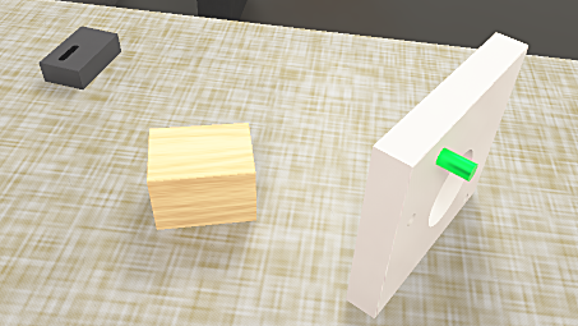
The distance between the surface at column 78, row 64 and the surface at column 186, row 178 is 19.2 cm.
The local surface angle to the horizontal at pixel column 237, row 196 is 90 degrees.
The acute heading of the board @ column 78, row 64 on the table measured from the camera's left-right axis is 73 degrees.
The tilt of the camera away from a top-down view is 47 degrees.
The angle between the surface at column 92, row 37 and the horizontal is 0 degrees.
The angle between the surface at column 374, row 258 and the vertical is 0 degrees.
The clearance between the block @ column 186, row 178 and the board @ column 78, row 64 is 12.7 cm.
